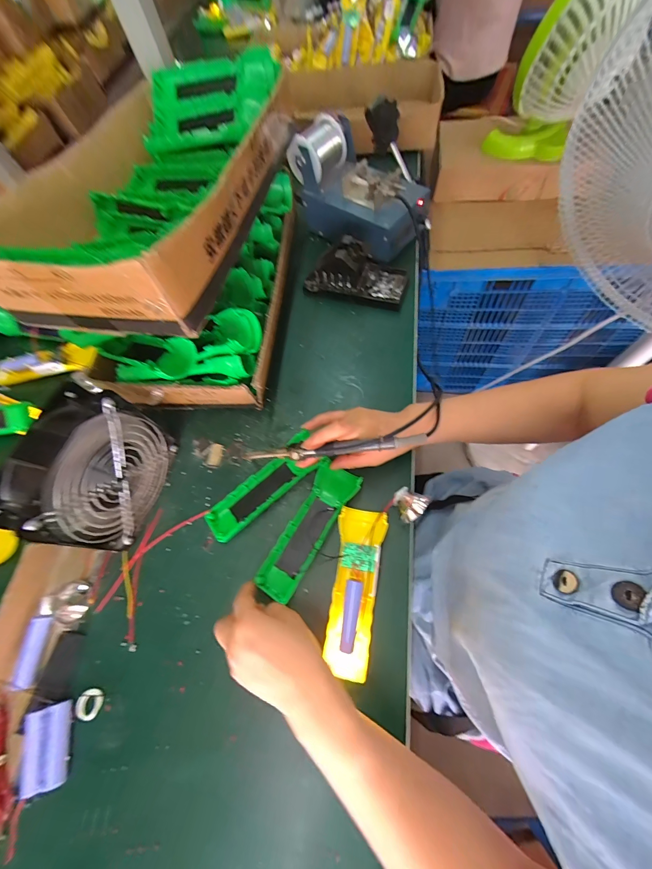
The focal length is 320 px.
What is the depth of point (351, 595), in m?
0.324
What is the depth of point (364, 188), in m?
0.447
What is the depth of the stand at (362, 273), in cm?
49.8
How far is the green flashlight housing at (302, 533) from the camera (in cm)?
37.0
